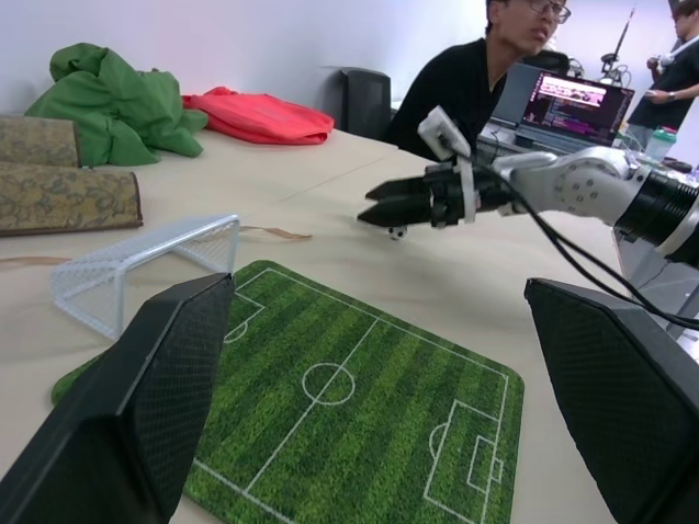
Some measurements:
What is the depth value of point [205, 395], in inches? Approximately 3.3 in.
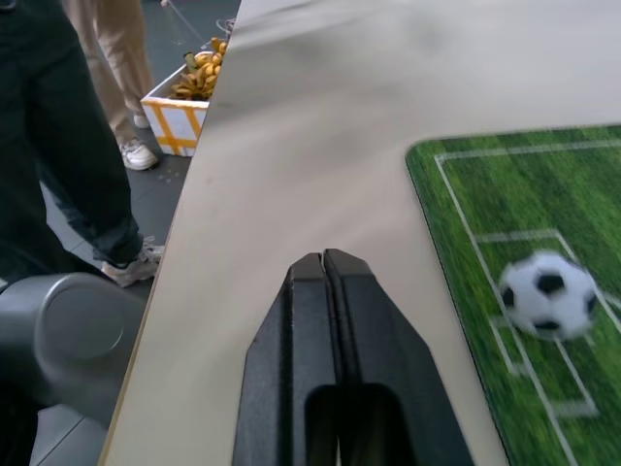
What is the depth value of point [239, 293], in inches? Approximately 5.0 in.
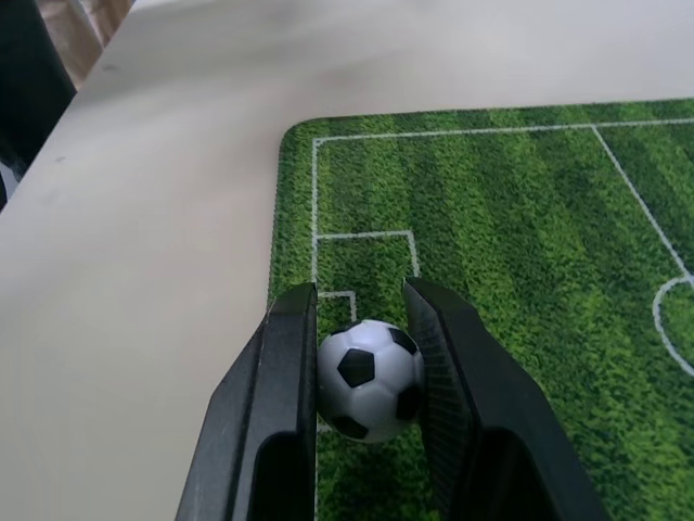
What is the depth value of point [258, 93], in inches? Approximately 7.3 in.
